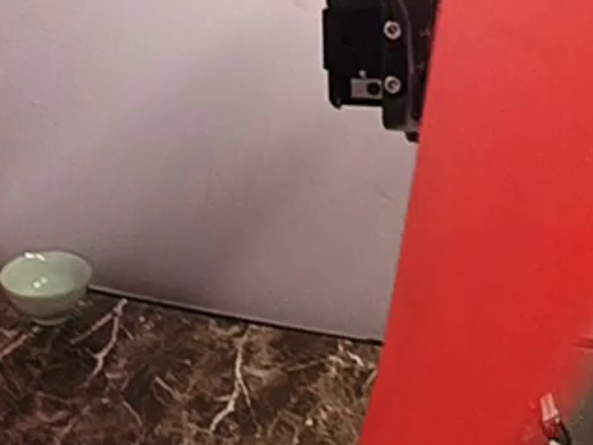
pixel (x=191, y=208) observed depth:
85.6 cm
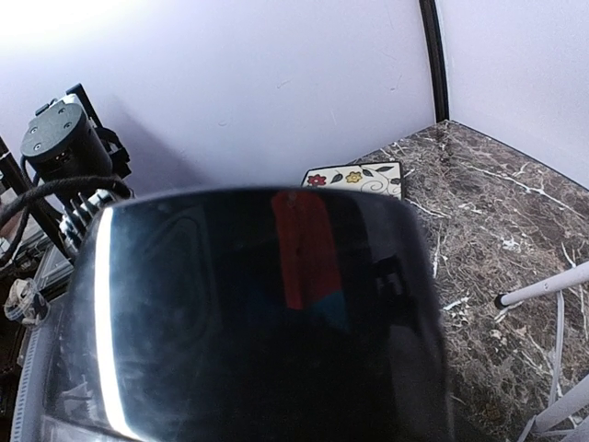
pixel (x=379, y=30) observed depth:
62.3 cm
